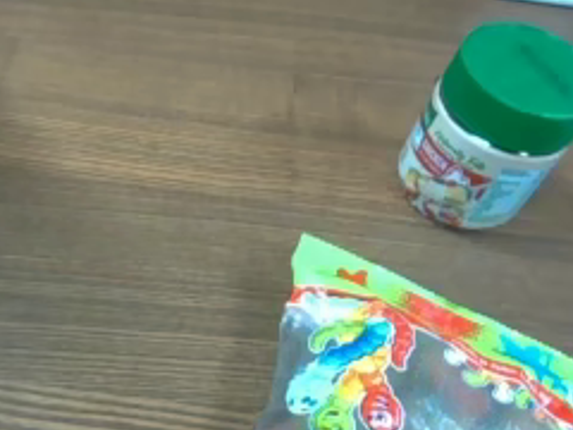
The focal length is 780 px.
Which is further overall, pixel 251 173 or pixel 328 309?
pixel 251 173

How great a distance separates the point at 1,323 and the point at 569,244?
29.1 centimetres

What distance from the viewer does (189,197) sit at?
15.41 inches

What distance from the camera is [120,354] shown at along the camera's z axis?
32.6 cm

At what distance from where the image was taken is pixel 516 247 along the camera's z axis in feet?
1.39

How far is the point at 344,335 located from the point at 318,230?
87mm

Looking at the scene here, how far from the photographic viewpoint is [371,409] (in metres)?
0.30

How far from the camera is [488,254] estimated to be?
415 millimetres

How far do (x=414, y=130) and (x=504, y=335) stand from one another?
0.12 m

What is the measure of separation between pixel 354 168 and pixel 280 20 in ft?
0.41

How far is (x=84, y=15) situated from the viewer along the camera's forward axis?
0.46 m

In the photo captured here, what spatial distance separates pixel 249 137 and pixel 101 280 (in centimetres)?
12.6

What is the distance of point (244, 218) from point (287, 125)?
7.5cm

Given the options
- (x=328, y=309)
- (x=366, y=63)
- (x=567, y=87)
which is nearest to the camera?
(x=328, y=309)

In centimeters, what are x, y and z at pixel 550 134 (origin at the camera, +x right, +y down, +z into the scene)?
(11.3, -3.5, 36.8)

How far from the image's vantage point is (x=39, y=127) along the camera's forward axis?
39.6 cm

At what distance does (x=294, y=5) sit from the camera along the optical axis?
51.2 centimetres

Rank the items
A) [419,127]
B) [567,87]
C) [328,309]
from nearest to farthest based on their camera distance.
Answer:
1. [328,309]
2. [567,87]
3. [419,127]

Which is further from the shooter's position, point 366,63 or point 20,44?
point 366,63

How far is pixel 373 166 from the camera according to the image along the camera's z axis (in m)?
0.44

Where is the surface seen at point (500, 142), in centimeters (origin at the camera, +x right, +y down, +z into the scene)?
(9.3, -3.2, 37.3)

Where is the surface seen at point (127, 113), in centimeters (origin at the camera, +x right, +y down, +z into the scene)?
(-8.7, -5.6, 41.8)
